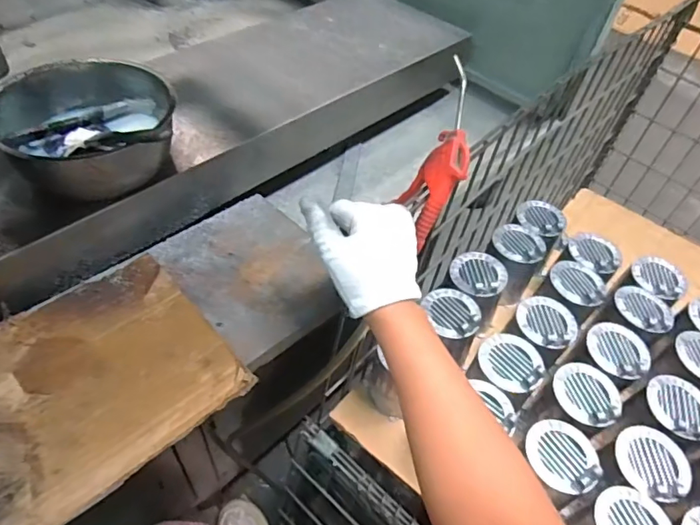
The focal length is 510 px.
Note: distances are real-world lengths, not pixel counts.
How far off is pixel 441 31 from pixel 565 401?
2.018ft

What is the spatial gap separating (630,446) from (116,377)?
0.590 m

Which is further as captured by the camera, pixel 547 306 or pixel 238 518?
pixel 238 518

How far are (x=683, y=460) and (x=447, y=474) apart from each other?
43.4 cm

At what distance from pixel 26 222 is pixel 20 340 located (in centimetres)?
14.5

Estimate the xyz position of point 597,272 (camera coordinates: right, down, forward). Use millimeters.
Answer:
(394, 15, 824)

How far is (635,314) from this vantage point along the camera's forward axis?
0.765 metres

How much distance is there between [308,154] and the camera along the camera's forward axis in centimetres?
73.6

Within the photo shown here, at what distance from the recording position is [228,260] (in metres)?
0.577

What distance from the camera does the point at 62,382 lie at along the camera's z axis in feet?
1.507

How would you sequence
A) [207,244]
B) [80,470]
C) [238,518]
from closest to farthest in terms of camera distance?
[80,470] → [207,244] → [238,518]

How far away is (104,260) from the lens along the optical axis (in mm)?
586

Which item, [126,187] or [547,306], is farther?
[547,306]

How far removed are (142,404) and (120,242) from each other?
226mm

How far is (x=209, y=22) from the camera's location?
3.551 ft

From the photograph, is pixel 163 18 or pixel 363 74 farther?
pixel 163 18

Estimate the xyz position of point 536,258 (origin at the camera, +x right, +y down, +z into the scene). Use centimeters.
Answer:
(29.1, -0.7, 80.6)

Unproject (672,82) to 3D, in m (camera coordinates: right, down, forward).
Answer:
(0.672, -0.376, 1.080)

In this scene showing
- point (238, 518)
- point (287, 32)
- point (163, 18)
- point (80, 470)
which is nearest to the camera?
point (80, 470)

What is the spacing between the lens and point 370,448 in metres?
0.722

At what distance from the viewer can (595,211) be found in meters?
1.240

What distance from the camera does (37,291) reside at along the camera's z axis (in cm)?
53.9
